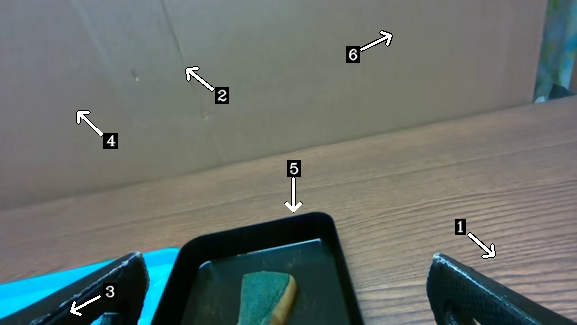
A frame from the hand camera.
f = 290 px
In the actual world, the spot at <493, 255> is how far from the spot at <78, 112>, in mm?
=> 723mm
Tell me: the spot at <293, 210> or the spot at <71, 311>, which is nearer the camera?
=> the spot at <71, 311>
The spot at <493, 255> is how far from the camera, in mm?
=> 294mm
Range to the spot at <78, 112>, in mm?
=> 588mm
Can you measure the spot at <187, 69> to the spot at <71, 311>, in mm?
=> 544mm
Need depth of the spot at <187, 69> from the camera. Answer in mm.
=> 548mm
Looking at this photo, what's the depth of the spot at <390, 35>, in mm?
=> 524mm
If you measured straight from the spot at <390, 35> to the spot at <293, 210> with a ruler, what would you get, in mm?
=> 359mm
